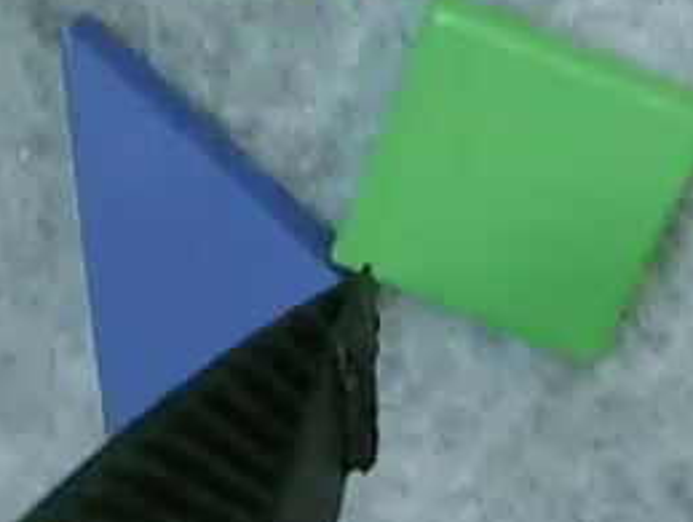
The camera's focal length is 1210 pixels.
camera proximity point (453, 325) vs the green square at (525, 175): The green square at (525, 175).
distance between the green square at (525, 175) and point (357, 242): 23 mm.
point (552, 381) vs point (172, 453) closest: Point (172, 453).
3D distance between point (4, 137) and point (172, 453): 69 mm.
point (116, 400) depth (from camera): 163 mm.
